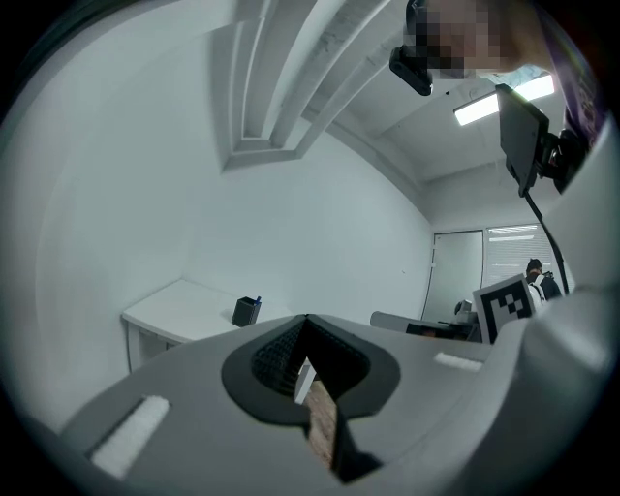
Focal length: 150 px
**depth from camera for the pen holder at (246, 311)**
around 571 millimetres

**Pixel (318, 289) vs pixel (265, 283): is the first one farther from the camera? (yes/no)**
yes

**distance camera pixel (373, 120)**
around 1698 millimetres

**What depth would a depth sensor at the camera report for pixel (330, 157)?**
around 1314 millimetres

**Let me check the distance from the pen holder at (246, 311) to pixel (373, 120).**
around 2751 millimetres

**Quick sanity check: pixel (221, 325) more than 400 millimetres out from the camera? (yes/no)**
yes

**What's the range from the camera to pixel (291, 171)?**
around 1137 millimetres

